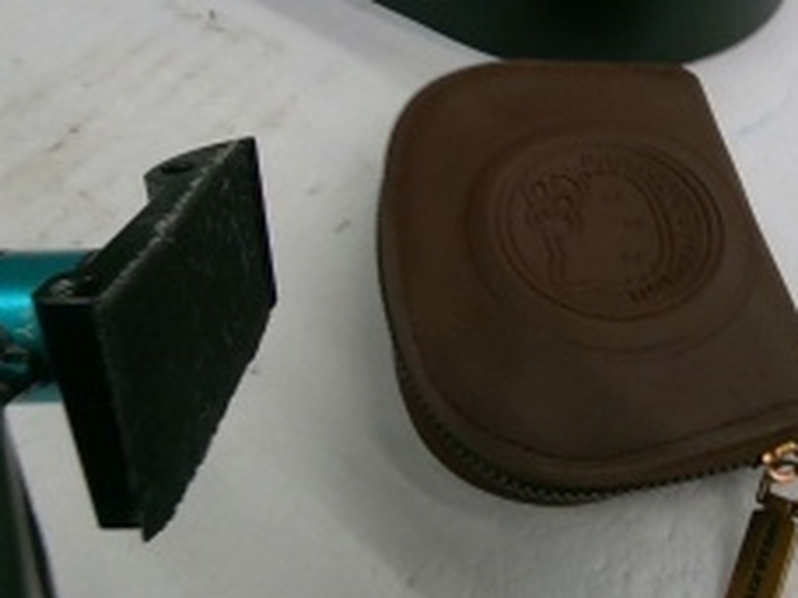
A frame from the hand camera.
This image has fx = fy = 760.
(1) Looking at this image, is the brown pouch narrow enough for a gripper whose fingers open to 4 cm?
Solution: no
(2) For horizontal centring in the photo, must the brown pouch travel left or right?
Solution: left
